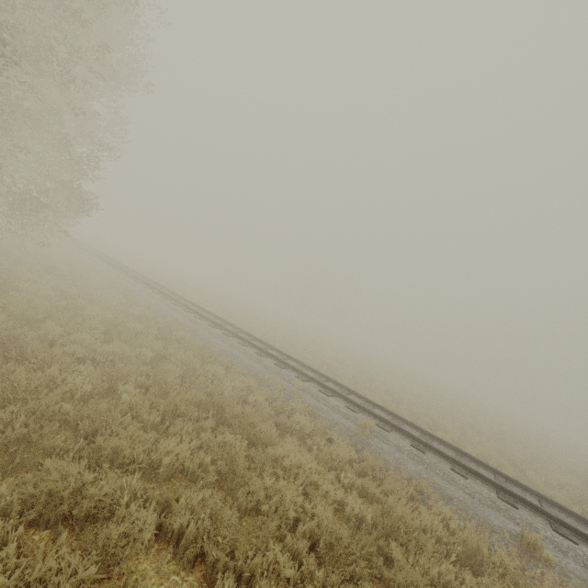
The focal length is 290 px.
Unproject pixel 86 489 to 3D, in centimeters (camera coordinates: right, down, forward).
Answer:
(-237, 223, 336)

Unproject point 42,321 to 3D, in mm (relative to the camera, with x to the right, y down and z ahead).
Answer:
(-6507, 702, 7613)

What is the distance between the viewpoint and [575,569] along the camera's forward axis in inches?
223

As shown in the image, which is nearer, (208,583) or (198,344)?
(208,583)

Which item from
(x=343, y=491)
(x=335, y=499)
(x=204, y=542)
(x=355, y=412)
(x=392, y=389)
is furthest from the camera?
(x=392, y=389)

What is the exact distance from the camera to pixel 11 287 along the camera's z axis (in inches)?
332

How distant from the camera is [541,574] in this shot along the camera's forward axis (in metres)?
5.36

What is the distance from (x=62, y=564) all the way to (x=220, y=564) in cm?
157

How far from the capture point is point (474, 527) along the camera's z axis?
6023mm

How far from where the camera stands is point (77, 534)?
3102 mm

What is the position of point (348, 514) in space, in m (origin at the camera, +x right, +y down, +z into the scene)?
(0.94, 3.78, 5.04)

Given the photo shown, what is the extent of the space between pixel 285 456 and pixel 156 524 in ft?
8.36

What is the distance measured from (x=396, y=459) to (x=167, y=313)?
11.0 metres

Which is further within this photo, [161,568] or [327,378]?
[327,378]

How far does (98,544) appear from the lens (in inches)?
114

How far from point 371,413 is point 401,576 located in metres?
6.18

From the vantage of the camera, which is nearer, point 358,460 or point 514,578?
point 514,578

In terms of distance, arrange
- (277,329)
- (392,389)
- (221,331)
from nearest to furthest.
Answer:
(221,331)
(392,389)
(277,329)

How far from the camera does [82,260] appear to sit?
18.5m

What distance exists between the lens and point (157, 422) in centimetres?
543

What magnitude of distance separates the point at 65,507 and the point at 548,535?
9120mm

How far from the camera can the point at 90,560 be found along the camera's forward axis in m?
2.72
